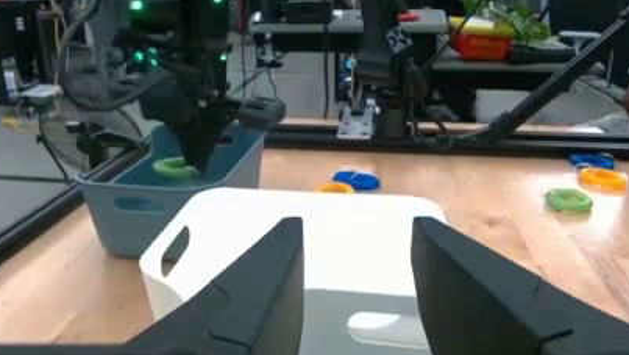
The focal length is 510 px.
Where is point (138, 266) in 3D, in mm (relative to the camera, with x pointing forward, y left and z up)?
(462, 161, -80)

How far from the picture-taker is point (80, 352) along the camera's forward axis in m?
0.036

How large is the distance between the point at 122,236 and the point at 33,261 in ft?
0.297

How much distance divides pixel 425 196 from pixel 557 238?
15.4 cm

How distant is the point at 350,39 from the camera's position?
115.1 centimetres

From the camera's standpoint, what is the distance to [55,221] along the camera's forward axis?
538 mm

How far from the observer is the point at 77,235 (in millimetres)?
515

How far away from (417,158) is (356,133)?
0.342ft

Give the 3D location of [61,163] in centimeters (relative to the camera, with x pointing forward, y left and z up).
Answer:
(270.6, 137.2, 7.7)

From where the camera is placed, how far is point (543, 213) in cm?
56.3

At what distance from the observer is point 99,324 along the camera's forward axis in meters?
0.386

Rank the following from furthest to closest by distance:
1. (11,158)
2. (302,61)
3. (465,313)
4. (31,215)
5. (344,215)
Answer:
(11,158)
(302,61)
(31,215)
(344,215)
(465,313)

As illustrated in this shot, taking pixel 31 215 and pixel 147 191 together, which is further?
pixel 31 215

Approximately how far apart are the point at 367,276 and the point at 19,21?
405.8 cm

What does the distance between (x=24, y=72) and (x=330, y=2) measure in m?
3.373

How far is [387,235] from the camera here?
41.4 centimetres

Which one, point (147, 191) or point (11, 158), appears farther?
point (11, 158)

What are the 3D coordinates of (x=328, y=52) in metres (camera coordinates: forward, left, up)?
(1.154, -0.032, 0.289)

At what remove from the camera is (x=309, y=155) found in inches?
29.40

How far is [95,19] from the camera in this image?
1.384 feet

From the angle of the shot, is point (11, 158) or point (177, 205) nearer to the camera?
point (177, 205)

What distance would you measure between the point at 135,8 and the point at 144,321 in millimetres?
253

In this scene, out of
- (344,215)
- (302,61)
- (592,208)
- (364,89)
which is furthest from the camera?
(302,61)
